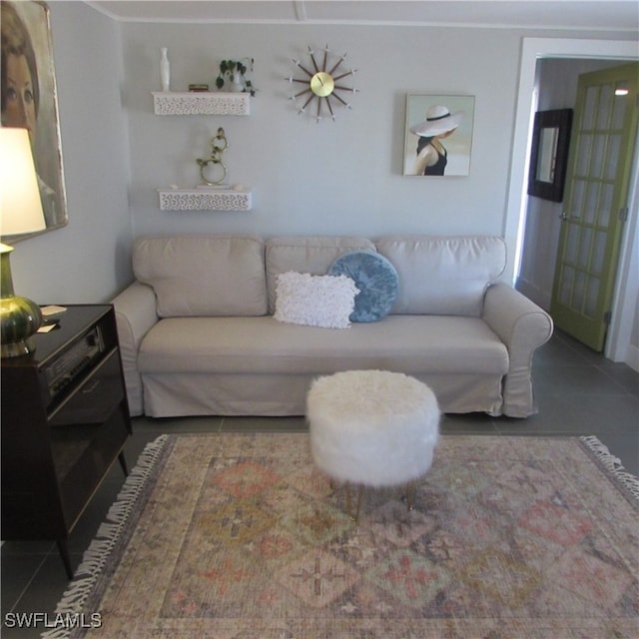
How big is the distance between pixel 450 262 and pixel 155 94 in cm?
210

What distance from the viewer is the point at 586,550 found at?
216 centimetres

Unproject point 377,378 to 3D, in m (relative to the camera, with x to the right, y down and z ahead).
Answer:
(0.25, 0.26, 2.45)

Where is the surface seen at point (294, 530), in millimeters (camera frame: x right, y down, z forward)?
(-101, 834, 2256)

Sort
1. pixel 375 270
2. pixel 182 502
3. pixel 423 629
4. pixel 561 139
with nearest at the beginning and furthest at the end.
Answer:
1. pixel 423 629
2. pixel 182 502
3. pixel 375 270
4. pixel 561 139

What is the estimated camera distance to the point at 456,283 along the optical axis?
352 cm

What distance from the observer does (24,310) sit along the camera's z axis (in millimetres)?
1836

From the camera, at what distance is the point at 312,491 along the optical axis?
2506mm

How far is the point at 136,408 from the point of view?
313 centimetres

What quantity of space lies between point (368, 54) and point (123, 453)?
279cm

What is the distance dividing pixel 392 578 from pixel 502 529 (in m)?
0.54

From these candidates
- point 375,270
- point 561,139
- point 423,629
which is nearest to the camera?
point 423,629

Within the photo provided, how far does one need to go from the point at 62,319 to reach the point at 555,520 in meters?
2.14

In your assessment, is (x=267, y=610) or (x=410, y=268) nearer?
(x=267, y=610)

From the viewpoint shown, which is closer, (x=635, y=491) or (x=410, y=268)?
(x=635, y=491)

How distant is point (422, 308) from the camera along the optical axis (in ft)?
11.6

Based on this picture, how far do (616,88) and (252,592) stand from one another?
3.97 meters

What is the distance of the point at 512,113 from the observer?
375 centimetres

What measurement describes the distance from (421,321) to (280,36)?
199 cm

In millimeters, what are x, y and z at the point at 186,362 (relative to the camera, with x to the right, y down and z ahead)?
(-704, 229, 3016)

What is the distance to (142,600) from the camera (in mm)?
1927

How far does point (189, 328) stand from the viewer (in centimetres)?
322

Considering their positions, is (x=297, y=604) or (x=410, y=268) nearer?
(x=297, y=604)
